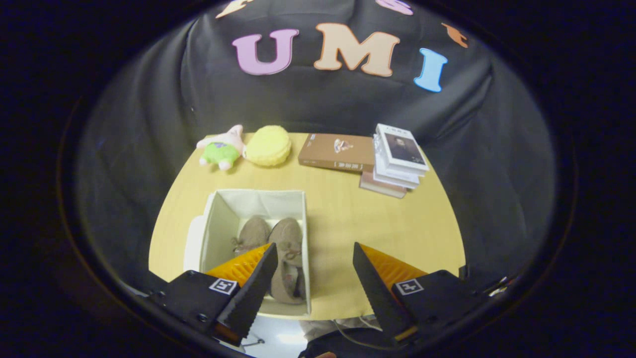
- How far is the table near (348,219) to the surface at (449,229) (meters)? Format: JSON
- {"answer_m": 0.408}
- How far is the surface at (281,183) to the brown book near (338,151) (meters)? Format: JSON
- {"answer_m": 0.235}
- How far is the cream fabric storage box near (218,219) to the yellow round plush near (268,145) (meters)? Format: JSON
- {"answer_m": 0.325}
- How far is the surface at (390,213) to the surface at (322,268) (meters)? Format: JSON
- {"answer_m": 0.288}
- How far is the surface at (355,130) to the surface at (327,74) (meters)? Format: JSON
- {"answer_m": 0.387}
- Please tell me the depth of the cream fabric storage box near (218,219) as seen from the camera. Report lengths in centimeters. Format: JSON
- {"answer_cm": 31.0}
